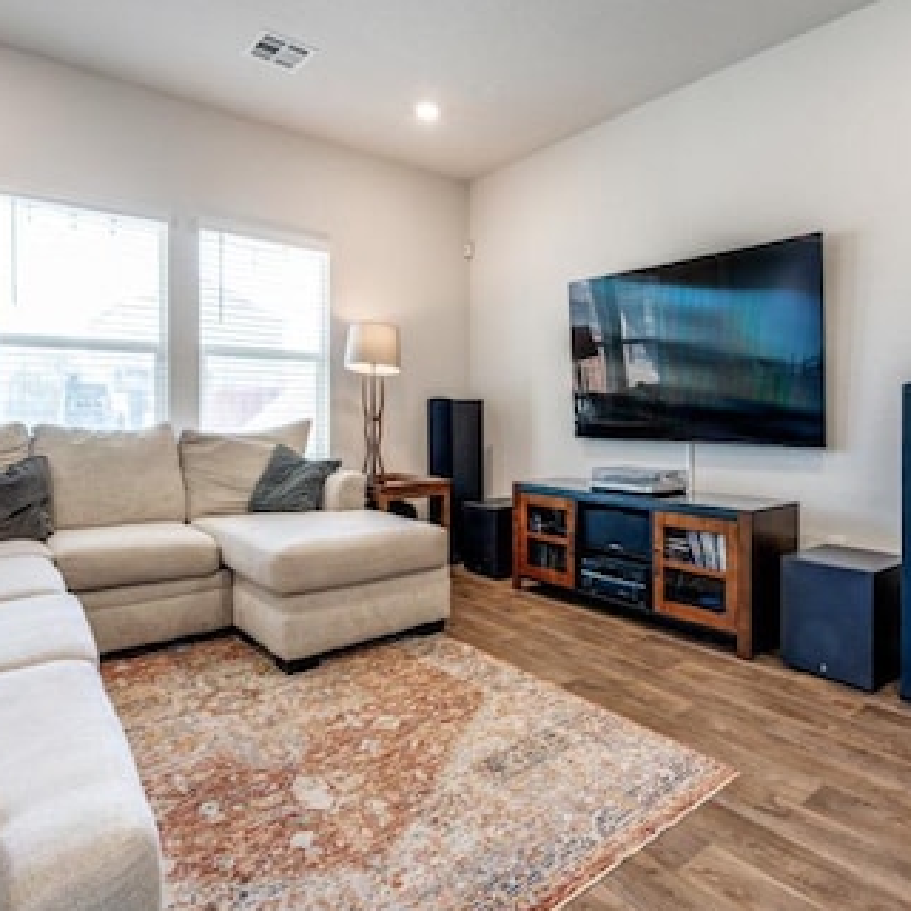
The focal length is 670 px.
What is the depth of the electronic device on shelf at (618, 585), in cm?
316.5
